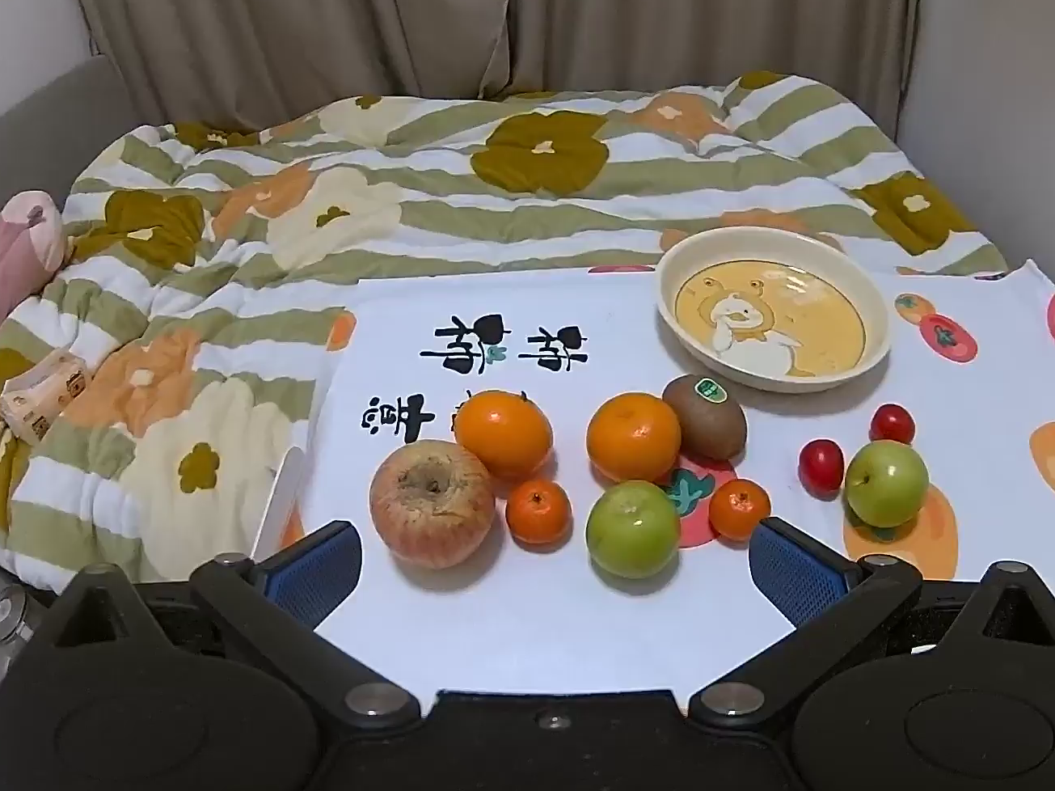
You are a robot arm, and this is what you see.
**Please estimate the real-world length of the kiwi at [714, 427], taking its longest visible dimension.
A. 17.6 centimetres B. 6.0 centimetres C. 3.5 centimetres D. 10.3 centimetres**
B.

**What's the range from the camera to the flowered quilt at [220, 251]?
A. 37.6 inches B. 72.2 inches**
A.

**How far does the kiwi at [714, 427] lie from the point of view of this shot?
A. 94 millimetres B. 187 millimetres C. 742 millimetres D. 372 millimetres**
D.

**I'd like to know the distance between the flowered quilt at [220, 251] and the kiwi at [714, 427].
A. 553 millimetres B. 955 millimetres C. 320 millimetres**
B.

